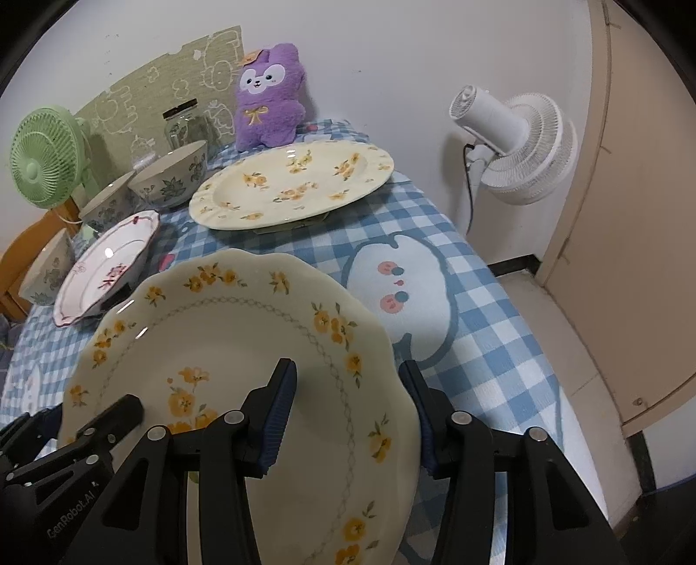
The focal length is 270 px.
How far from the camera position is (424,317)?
152 millimetres

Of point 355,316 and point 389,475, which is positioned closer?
point 389,475

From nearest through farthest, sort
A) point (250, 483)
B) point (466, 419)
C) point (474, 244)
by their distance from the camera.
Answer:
point (466, 419), point (250, 483), point (474, 244)

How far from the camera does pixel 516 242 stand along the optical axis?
97.0 centimetres

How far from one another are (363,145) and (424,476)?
0.31m

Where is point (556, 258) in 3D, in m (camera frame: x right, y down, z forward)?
(0.924, -0.177, 0.901)

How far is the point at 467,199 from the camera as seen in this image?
1.794 ft

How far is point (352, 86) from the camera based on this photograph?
446mm

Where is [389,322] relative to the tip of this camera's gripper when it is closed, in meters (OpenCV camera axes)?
(0.024, -0.023, 0.023)

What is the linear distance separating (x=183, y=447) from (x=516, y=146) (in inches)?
25.04

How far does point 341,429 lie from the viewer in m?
0.10

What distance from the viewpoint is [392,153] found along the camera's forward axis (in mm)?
594

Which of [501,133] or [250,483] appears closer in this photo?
[250,483]

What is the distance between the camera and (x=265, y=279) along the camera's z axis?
147 mm

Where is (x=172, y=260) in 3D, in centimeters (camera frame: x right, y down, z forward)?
(-16.8, -3.6, 21.8)

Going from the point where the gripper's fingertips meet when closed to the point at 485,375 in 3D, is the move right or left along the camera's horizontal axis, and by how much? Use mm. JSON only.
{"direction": "right", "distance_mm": 72}

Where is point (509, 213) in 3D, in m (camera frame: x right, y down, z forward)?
(0.613, -0.321, 0.838)

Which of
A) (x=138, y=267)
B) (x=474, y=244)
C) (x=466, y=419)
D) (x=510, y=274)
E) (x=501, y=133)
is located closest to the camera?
(x=466, y=419)

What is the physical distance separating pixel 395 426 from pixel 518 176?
539mm

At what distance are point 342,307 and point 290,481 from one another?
8.3 cm

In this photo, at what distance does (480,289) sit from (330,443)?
0.428 feet

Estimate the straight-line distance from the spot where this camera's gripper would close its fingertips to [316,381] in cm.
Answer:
1.8

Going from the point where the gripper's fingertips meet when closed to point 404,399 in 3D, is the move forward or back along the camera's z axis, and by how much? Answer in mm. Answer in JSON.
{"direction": "back", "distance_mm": 41}

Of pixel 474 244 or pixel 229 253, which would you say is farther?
pixel 474 244

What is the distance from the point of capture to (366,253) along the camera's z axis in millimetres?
194

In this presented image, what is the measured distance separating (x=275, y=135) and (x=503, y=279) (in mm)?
1127

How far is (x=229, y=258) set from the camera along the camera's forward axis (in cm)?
15.3
